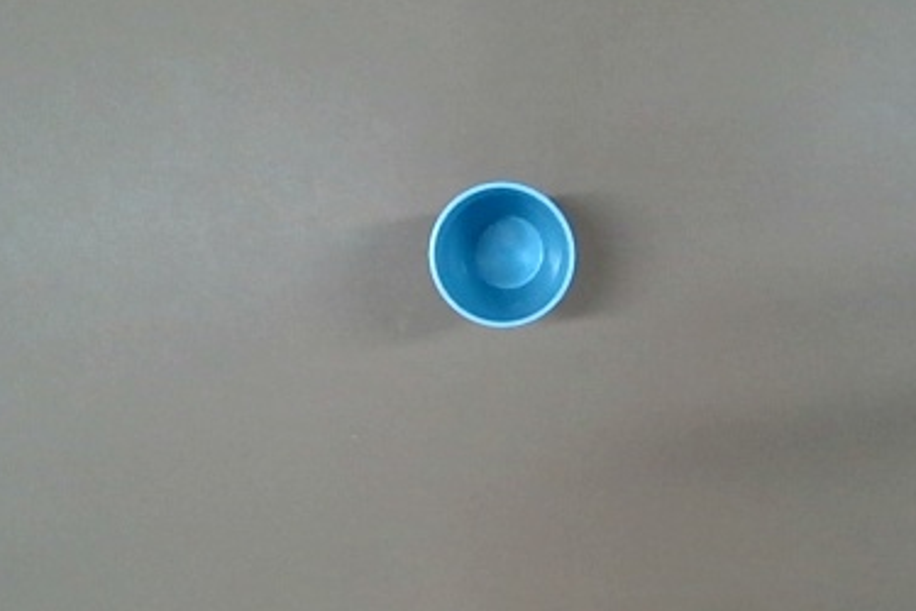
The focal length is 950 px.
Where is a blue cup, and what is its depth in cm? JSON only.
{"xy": [501, 252], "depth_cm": 60.4}
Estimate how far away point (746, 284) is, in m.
0.616
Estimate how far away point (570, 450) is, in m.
0.627
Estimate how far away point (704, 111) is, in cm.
60.3
